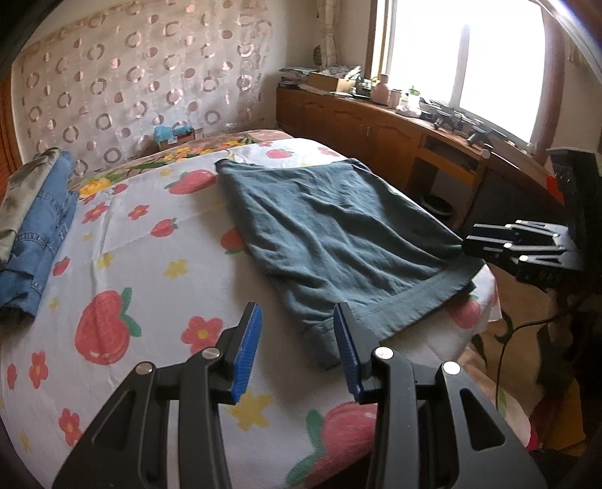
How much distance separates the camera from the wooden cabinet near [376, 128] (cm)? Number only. 123.8
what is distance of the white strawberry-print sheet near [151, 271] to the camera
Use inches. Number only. 7.6
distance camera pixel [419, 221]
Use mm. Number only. 236
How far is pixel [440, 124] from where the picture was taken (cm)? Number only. 97.5
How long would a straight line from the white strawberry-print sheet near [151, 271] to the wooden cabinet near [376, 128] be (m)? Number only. 1.445
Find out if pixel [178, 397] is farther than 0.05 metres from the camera yes
